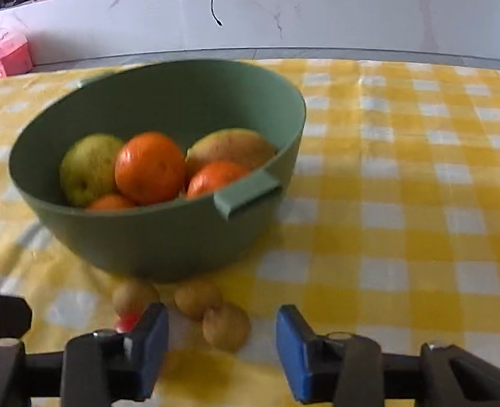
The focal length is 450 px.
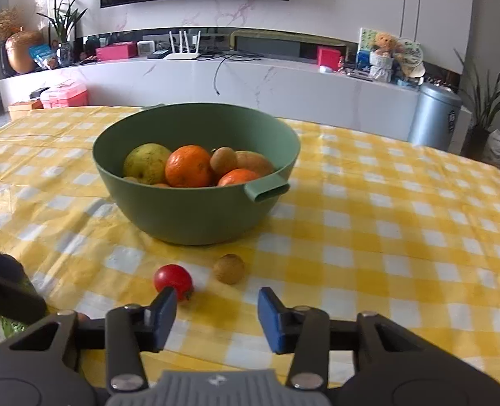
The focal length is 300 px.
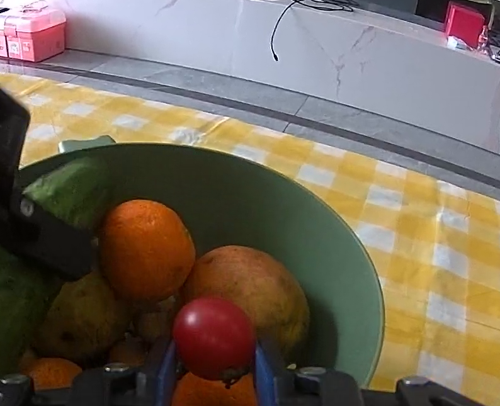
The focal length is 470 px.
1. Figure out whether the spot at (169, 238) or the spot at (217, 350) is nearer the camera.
The spot at (217, 350)
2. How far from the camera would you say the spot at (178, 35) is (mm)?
1640 millimeters
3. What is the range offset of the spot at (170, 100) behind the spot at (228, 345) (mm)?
1331 millimeters
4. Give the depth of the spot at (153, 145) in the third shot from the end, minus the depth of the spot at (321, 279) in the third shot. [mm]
53 millimeters
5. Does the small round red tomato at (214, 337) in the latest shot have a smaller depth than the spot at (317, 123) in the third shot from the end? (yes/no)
Yes
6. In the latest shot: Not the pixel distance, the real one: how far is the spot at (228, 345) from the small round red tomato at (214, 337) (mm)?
5 millimeters
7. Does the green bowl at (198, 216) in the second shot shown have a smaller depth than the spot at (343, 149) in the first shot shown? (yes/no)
Yes
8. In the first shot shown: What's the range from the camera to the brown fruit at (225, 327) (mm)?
226 millimeters
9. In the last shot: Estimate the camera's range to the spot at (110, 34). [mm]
1731 millimeters
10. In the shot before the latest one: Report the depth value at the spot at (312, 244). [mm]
286 millimeters
